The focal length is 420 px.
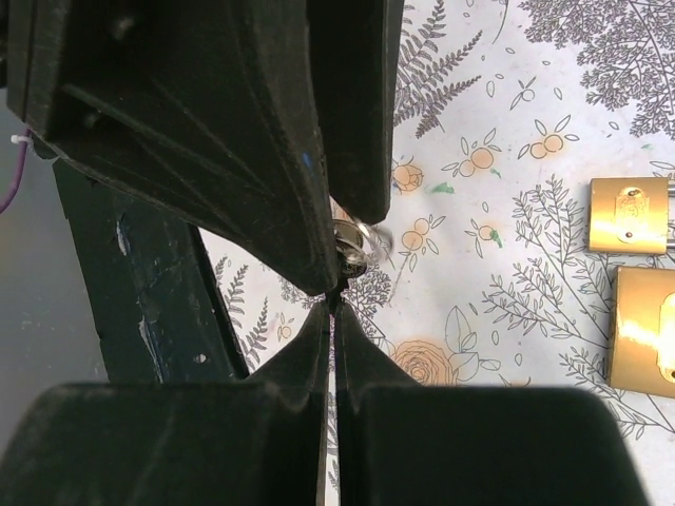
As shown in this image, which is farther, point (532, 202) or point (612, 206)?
point (532, 202)

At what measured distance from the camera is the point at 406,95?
25.7cm

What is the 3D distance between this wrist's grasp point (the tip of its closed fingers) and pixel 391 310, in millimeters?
103

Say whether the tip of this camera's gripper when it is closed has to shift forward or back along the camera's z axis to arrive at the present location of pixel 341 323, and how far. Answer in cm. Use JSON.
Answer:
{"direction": "back", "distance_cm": 3.1}

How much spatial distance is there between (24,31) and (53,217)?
39.0 centimetres

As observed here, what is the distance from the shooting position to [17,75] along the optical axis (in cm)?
8.0

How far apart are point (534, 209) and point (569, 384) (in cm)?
9.1

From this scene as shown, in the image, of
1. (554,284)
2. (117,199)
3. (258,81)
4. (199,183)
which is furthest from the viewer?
(117,199)

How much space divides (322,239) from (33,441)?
7.6cm

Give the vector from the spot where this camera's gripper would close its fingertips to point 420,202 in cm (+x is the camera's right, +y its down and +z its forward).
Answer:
(5.0, -5.2, 9.7)

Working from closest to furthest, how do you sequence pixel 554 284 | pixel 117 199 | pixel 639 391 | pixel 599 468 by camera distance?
1. pixel 599 468
2. pixel 639 391
3. pixel 554 284
4. pixel 117 199

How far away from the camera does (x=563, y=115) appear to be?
0.22 metres

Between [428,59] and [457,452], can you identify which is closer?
[457,452]

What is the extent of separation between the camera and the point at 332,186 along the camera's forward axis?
13.9 cm

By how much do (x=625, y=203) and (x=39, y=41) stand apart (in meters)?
0.22

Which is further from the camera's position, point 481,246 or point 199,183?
point 481,246

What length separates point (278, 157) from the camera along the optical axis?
8.4cm

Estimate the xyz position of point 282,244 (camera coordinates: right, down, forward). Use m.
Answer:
(-0.015, -0.004, 0.108)

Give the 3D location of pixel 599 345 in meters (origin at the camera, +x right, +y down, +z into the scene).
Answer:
(0.128, 0.043, 0.201)

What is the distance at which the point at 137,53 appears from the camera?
0.08 meters

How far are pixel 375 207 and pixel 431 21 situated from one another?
181 millimetres

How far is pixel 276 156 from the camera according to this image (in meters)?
0.08

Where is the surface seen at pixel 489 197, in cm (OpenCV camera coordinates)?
(8.5, -3.3, 23.0)

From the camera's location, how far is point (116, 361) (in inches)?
13.16

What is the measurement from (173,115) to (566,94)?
214 millimetres

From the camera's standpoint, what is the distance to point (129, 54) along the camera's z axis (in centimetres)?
8.1

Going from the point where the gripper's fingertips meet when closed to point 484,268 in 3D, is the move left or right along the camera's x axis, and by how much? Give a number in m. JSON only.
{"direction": "right", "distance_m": 0.082}
